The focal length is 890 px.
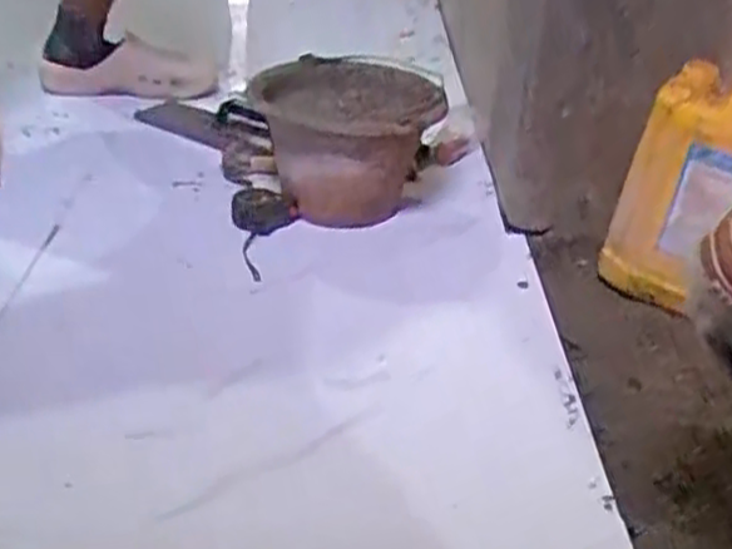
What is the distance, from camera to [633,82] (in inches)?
45.14

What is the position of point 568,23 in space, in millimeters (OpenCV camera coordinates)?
(242, -300, 1067)

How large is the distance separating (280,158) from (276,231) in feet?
0.367

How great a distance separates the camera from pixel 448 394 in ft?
2.963

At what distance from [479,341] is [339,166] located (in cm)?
28.4

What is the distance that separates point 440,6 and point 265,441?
4.828 ft

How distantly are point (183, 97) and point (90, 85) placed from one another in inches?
6.02

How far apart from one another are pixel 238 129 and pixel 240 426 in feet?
2.042

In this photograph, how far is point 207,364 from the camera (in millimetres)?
893

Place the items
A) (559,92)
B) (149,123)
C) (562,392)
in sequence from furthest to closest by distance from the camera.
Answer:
(149,123)
(559,92)
(562,392)

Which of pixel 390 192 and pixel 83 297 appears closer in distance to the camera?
pixel 83 297

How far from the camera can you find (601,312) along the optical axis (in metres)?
1.122

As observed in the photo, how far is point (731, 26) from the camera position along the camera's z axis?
3.486 feet

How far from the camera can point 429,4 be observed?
201.6 cm

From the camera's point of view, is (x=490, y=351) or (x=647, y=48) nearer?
(x=490, y=351)

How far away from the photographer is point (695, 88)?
993mm

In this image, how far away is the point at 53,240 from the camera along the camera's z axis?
1118 mm

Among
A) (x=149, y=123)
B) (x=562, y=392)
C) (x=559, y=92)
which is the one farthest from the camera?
(x=149, y=123)

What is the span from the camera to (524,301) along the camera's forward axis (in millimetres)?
1053

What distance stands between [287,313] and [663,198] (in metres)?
0.451

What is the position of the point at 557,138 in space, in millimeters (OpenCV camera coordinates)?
(243, -173, 1139)

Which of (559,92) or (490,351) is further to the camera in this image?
(559,92)

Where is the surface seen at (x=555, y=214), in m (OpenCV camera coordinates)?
(0.248, -0.078, 1.167)
